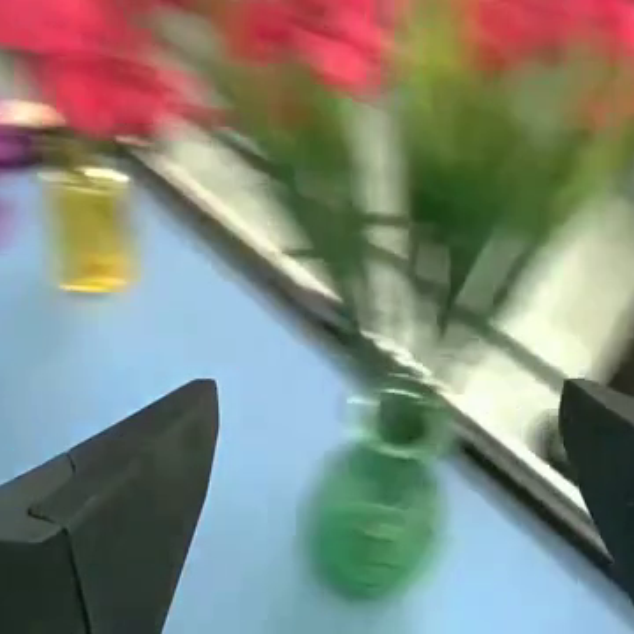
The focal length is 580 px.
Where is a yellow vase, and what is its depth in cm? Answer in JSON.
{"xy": [88, 185], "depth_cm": 43.6}
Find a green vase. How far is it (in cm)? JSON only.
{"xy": [374, 518], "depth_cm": 27.9}
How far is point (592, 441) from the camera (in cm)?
9.5
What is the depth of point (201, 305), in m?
0.506
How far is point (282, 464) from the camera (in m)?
0.396
